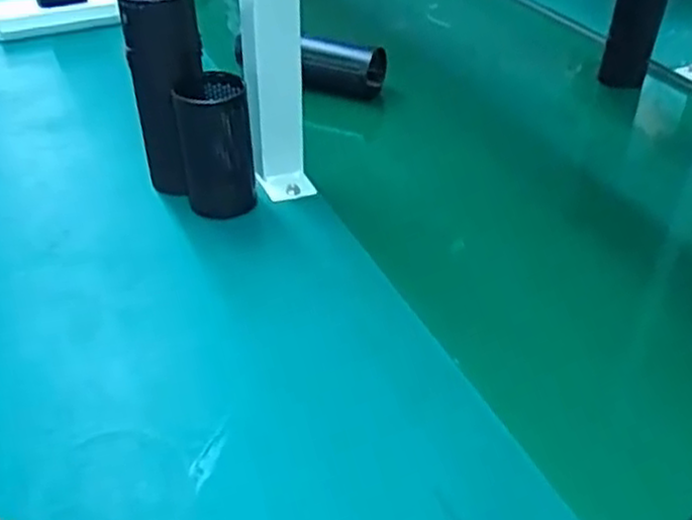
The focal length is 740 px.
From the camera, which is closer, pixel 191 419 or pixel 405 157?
pixel 191 419

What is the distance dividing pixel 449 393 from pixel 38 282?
300 millimetres

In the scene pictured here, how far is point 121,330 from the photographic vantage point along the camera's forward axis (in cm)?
49.3

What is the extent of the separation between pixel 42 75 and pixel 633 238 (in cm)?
65.2

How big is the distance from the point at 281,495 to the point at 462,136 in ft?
1.693

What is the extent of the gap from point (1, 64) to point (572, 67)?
2.787 ft

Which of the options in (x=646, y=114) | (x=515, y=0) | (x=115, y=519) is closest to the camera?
(x=115, y=519)

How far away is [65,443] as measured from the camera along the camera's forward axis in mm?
424

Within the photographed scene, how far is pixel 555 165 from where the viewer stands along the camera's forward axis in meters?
0.791

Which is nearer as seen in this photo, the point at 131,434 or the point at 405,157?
the point at 131,434

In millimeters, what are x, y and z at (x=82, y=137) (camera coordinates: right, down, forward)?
(-241, -112, 693)

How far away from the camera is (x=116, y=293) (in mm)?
518

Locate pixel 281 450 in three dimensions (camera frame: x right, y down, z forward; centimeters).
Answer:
(-3.7, 10.9, 42.4)

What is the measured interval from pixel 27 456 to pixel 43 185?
284 millimetres

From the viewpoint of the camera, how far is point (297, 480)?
41.0 cm

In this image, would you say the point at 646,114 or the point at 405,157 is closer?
the point at 405,157

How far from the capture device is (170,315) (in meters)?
0.504

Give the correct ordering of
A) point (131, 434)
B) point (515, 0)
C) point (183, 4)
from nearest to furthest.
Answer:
point (131, 434), point (183, 4), point (515, 0)

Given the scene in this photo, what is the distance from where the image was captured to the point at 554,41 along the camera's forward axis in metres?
1.192

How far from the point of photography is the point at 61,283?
1.746 ft

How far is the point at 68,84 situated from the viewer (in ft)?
2.609

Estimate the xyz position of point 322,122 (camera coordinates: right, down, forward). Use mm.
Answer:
(-25, -148, 802)

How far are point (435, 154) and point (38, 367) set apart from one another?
468 mm
